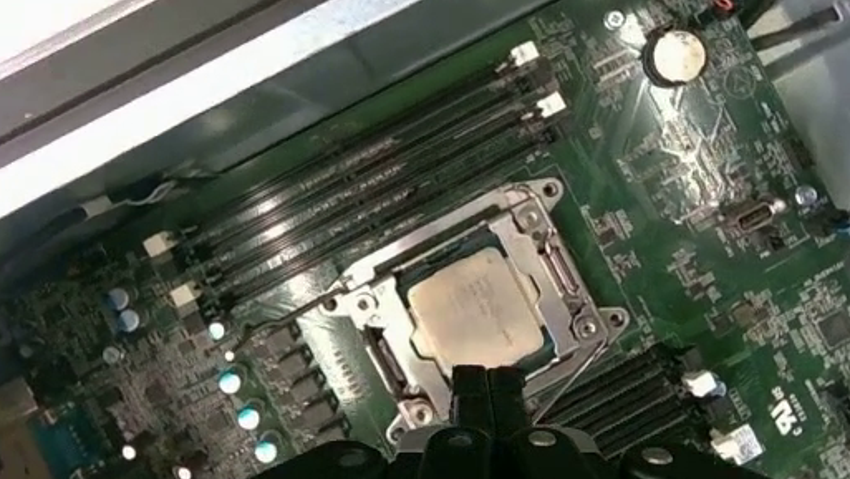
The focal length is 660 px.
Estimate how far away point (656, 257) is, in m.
0.25
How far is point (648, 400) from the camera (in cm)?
24.7
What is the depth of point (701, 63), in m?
0.25
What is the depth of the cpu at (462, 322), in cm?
24.3
